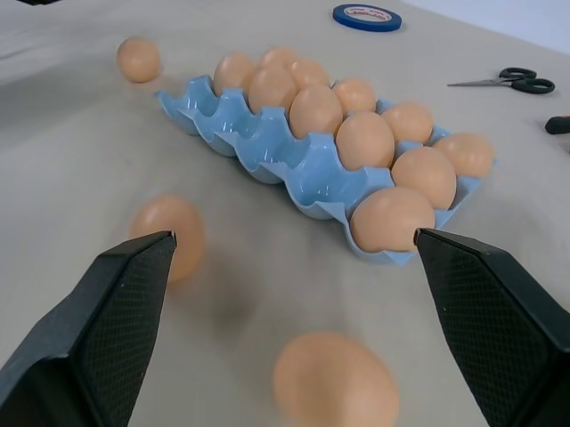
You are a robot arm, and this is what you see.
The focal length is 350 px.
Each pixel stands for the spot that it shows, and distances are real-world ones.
Q1. distance from pixel (326, 151) to pixel (516, 390)? No need to be exact.
A1. Around 194mm.

Q2. Give me the range from the camera to pixel (264, 312). No need to be exact.
A2. Somewhere near 185mm.

Q3. Let me know the depth of pixel (261, 290). No need to be exact.
A3. Estimated at 196mm.

Q4. the depth at pixel (516, 390)? No need to be exact.
A4. 62mm from the camera.

Q5. If I drew a straight line from pixel (131, 401) to pixel (261, 290), how long would it be? No need to be exact.
A5. That's roughly 127mm.

